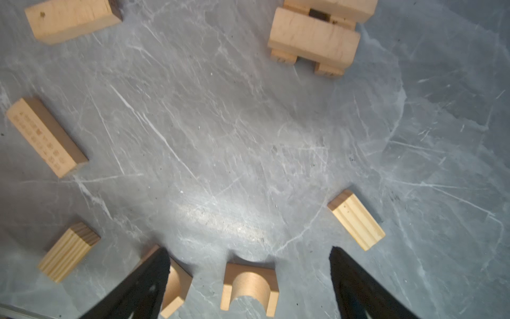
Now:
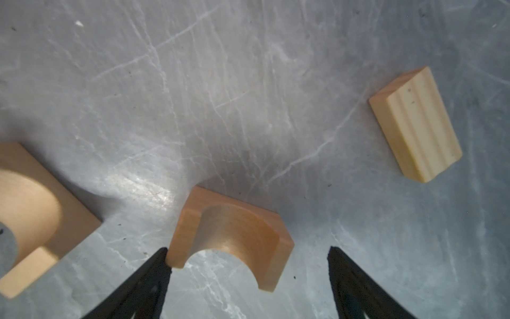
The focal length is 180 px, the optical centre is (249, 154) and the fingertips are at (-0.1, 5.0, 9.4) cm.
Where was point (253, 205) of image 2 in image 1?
[264, 268]
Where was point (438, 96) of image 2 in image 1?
[363, 207]
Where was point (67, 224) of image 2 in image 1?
[182, 283]
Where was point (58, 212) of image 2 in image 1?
[178, 277]
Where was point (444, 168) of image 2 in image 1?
[375, 242]
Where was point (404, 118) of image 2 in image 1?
[345, 219]
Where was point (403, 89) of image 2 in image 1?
[341, 207]
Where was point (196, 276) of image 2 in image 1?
[240, 304]
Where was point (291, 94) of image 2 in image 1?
[283, 208]
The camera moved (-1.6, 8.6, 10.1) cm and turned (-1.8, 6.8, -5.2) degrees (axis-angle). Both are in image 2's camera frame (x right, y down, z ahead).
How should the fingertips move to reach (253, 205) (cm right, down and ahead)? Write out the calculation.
Match in image 1: (264, 268)
Lens distortion: small, but non-square pixels can throw off triangulation
Estimated depth ≈ 11.5 cm
Right of the camera ≈ 0.3 cm
Down from the camera ≈ 3.1 cm
Offset = (right, down, depth) - fingertips = (0.3, 3.1, 11.5) - (-0.1, 5.0, 9.4) = (0.4, -1.9, 2.1) cm
Would the fingertips close on that exact spot? no
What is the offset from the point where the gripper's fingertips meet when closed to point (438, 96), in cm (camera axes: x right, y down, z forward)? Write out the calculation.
Match in image 1: (363, 207)
Lens distortion: small, but non-square pixels can throw off triangulation
Estimated depth ≈ 10.2 cm
Right of the camera ≈ 10.8 cm
Down from the camera ≈ -3.1 cm
Offset = (right, down, depth) - fingertips = (10.8, -3.1, 10.2) - (-0.1, 5.0, 9.4) = (10.9, -8.1, 0.8) cm
Would the fingertips close on that exact spot? no
